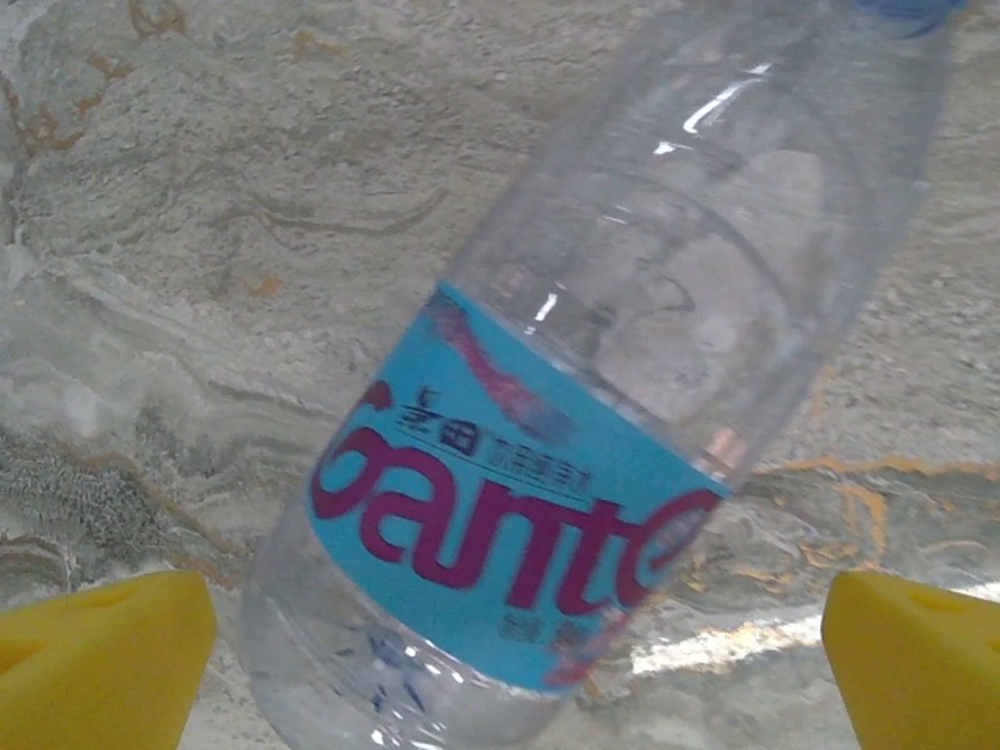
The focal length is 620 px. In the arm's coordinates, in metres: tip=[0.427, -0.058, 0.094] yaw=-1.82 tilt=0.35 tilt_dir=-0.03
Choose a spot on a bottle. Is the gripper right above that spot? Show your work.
Bottle: at (636, 319)
Where the gripper would land: (516, 606)
Error right in the image: about 0.018 m
Error up in the image: about 0.043 m
Image right, in the arm's axes = (cos(yaw), sin(yaw)) = (cos(-1.82), sin(-1.82)) = (-0.247, -0.969)
Image up, in the arm's axes = (-sin(yaw), cos(yaw)) = (0.969, -0.247)
Move = error right * image right + error up * image up = 0.018 * (-0.247, -0.969) + 0.043 * (0.969, -0.247) = (0.037, -0.028) m
Goal = tip + move = (0.427, -0.058) + (0.037, -0.028) = (0.464, -0.086) m
Distance to move = sqrt(0.037^2 + (-0.028)^2) = 0.046 m
Lined up (within 0.02 m)? 0.046 >= 0.02, so no
